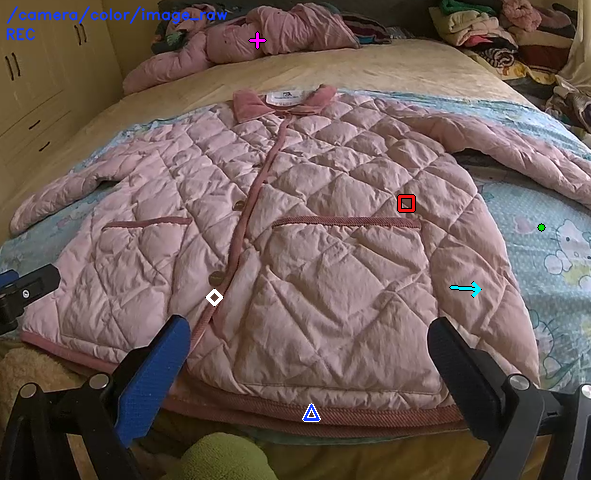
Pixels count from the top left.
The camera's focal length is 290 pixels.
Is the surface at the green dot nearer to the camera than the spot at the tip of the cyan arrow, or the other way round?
The spot at the tip of the cyan arrow, I think.
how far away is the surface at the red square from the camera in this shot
Maybe 11.0 inches.
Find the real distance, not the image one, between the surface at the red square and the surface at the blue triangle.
About 8.4 inches apart.
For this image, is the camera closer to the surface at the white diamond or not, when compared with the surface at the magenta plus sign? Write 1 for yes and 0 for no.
1
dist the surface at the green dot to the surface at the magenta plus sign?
The distance is about 58.8 inches.
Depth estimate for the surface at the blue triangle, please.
6.7 inches from the camera.
